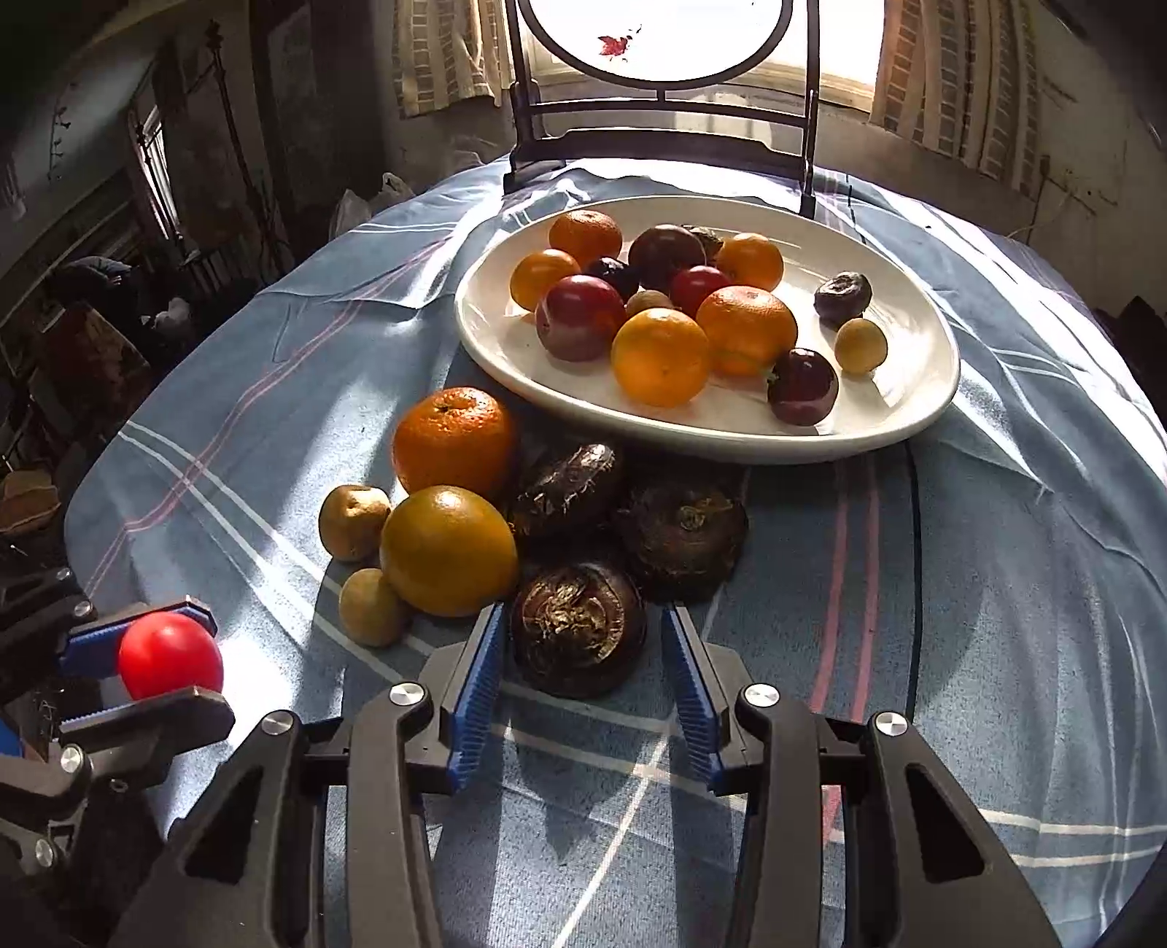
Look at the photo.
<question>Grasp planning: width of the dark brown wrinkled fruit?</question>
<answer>4 centimeters</answer>
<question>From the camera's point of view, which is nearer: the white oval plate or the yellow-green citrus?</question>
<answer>the yellow-green citrus</answer>
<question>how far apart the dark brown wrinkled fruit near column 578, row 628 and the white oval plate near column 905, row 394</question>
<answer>17 centimeters</answer>
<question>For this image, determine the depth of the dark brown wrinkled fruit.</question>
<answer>11 centimeters</answer>
